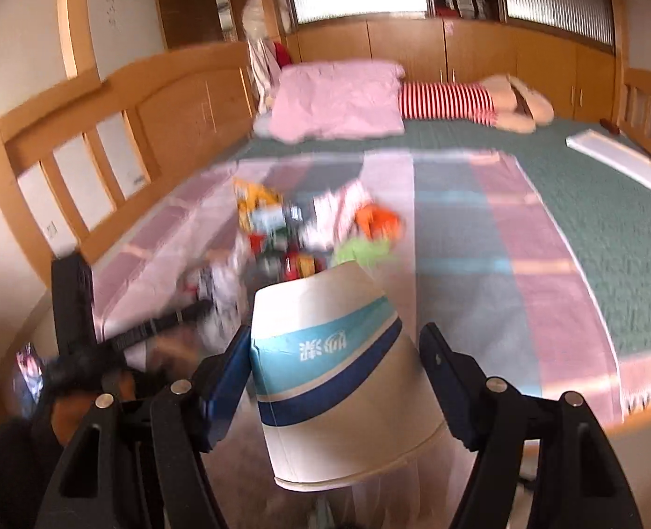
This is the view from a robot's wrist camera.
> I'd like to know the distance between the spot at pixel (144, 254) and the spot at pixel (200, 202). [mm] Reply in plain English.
Measured point to point, the spot at pixel (144, 254) and the spot at pixel (200, 202) are 218 mm apart.
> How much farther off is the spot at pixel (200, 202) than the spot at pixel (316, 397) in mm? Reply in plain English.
The spot at pixel (200, 202) sits deeper in the scene than the spot at pixel (316, 397), by 627 mm.
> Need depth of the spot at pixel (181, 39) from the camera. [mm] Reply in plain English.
In this image, the depth of the spot at pixel (181, 39) is roughly 1707 mm.
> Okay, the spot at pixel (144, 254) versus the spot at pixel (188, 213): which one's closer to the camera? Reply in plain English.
In the comparison between the spot at pixel (144, 254) and the spot at pixel (188, 213), the closer to the camera is the spot at pixel (144, 254).
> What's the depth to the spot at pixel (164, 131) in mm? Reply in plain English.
The spot at pixel (164, 131) lies at roughly 700 mm from the camera.
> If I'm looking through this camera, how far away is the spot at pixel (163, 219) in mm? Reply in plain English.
From where the picture was taken, the spot at pixel (163, 219) is about 677 mm away.
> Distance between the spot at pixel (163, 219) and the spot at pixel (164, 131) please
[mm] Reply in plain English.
The straight-line distance between the spot at pixel (163, 219) and the spot at pixel (164, 131) is 282 mm.
